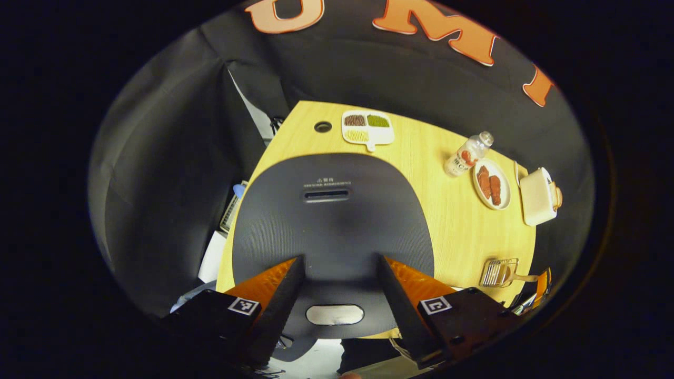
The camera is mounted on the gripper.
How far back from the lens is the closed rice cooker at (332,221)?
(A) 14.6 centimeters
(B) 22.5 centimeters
B
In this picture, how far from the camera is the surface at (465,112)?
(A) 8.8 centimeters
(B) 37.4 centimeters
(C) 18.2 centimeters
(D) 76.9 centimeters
B
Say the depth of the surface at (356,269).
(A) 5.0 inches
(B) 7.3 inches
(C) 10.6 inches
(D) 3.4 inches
B
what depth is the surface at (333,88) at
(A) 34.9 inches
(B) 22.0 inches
B
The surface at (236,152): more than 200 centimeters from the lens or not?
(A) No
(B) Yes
A
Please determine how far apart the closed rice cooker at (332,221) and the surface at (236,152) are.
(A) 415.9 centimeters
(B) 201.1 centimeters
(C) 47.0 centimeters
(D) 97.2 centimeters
D
